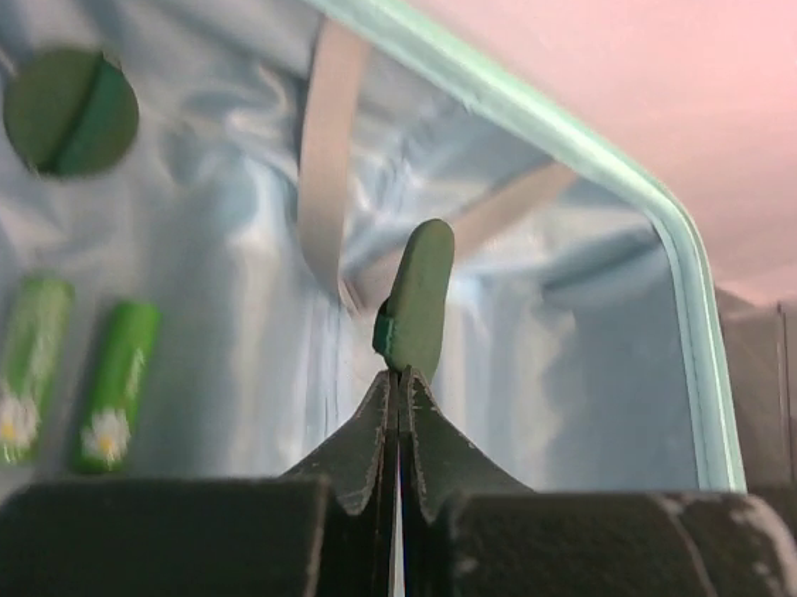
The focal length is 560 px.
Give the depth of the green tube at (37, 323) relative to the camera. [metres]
0.201 metres
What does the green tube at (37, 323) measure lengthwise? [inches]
2.7 inches
